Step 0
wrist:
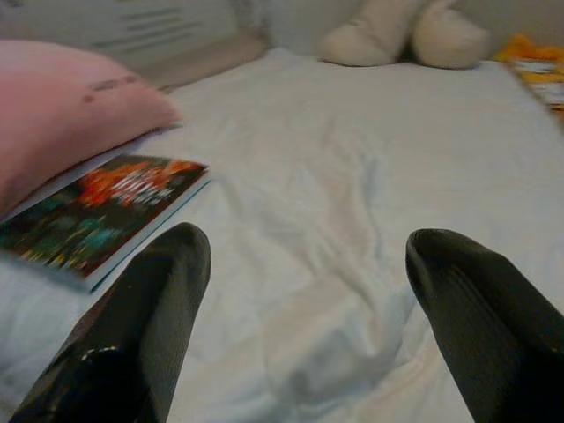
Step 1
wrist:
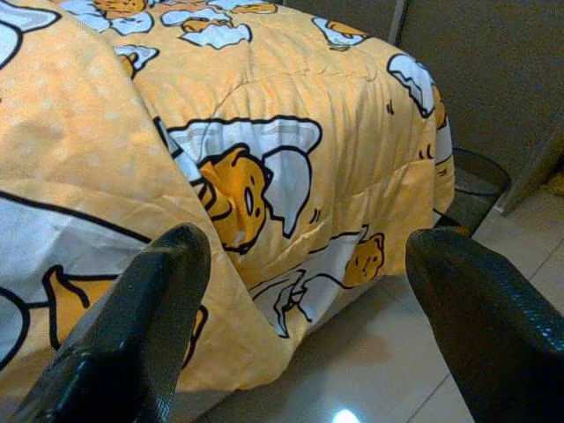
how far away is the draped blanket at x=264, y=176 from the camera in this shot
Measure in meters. 0.419
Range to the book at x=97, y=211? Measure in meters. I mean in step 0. 0.375
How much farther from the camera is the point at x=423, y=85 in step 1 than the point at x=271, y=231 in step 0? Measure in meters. 0.236
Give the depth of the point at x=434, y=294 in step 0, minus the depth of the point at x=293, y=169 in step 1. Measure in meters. -0.355
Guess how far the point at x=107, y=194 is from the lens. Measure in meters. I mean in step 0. 0.402
